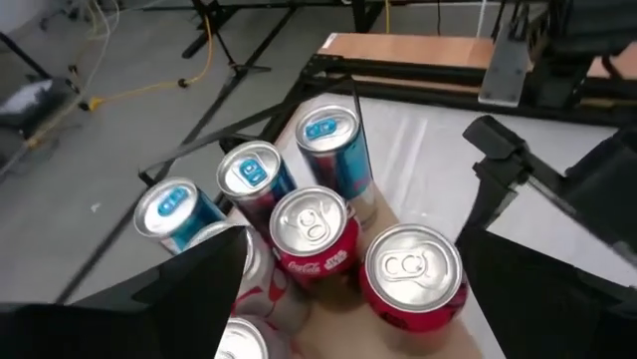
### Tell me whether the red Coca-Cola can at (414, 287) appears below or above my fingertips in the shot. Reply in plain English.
The red Coca-Cola can at (414, 287) appears below the fingertips in the shot.

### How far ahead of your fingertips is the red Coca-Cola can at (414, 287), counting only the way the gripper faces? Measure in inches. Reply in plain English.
The remaining forward travel before the fingers are even with the red Coca-Cola can at (414, 287) is 2.1in.

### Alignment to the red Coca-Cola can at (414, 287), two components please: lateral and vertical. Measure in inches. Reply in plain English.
The sideways and vertical offset from the gripper's axis to the red Coca-Cola can at (414, 287) is 1.6in right and 2.4in down.

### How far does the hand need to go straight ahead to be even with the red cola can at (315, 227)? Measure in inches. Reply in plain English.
Along the tool axis, the red cola can at (315, 227) sits beyond the tool tip by 3.5in.

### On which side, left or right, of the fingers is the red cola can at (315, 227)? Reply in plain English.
In the photo, the red cola can at (315, 227) is found to the left of the gripper.

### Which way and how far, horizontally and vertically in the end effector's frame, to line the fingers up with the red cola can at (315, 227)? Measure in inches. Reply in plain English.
To line the gripper up with the red cola can at (315, 227) in its own frame, it should move 0.6in left and 1.7in down.

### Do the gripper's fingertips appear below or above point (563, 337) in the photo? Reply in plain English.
In the photo, the gripper's fingertips are above point (563, 337).

